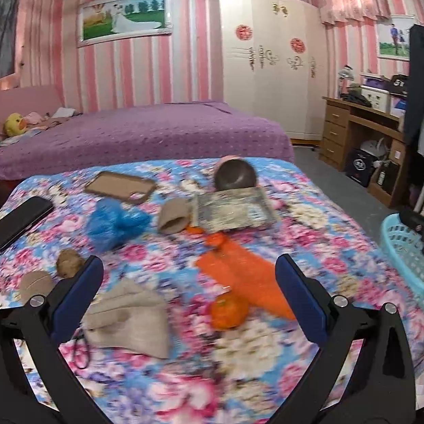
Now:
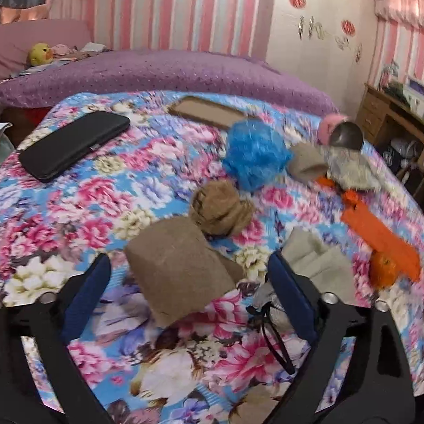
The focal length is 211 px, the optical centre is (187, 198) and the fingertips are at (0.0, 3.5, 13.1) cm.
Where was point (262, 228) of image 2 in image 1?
[109, 277]
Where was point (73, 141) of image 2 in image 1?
[16, 223]
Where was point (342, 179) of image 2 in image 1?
[208, 224]
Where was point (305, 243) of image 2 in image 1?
[121, 289]
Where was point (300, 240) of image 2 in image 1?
[118, 287]
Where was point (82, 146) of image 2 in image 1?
[21, 226]
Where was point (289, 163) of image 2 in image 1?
[156, 220]
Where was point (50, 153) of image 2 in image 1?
[3, 231]
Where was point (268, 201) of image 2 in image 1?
[124, 257]
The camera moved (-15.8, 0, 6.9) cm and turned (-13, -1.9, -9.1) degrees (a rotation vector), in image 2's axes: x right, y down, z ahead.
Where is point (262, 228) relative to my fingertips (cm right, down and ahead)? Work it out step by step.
Match in image 1: (109, 277)
Lens distortion: too large to triangulate
Depth ≈ 17.1 cm
Right of the camera ≈ 6.3 cm
Down from the camera ≈ 2.5 cm
From the fingertips = (right, down, depth) − fingertips = (6.3, 2.5, 17.1) − (0.0, 3.5, 13.1) = (6.3, -1.0, 4.0) cm
If I closed now, would that point be between the fingertips? no
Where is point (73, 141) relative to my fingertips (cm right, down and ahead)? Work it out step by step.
Match in image 1: (16, 223)
Lens distortion: too large to triangulate
Depth ≈ 22.4 cm
Right of the camera ≈ -14.0 cm
Down from the camera ≈ -7.1 cm
From the fingertips = (right, down, depth) − fingertips = (-14.0, -7.1, 22.4) − (0.0, 3.5, 13.1) = (-14.0, -10.6, 9.3) cm
If I closed now, would that point be between the fingertips? no
